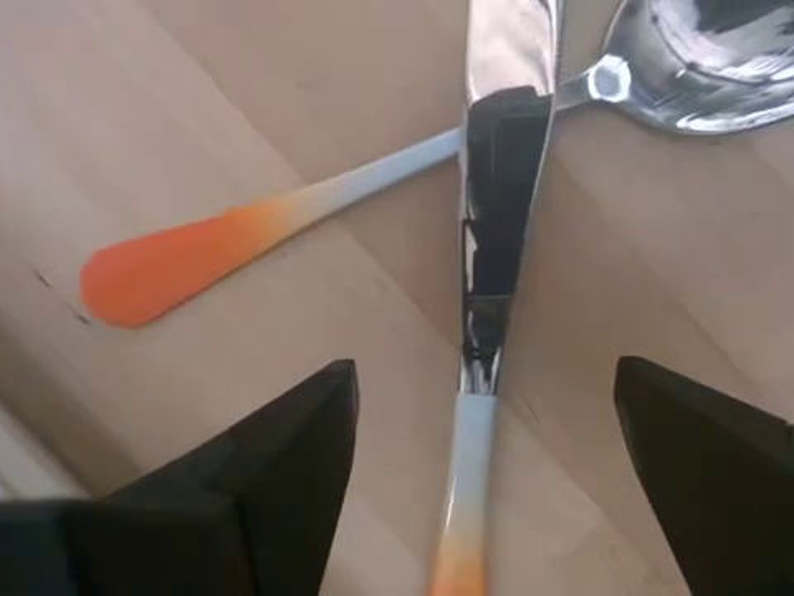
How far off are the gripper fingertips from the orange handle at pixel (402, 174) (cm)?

5.1 centimetres from the fingertips.

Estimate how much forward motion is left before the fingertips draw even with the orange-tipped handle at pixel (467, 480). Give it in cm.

I'd say 1.2 centimetres.

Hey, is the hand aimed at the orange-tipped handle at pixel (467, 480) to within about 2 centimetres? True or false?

false

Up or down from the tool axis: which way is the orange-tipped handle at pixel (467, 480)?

Move down.

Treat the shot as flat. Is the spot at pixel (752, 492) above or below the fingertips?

The spot at pixel (752, 492) appears below the fingertips in the shot.

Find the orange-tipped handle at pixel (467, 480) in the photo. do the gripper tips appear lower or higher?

The gripper tips are higher in the photo.

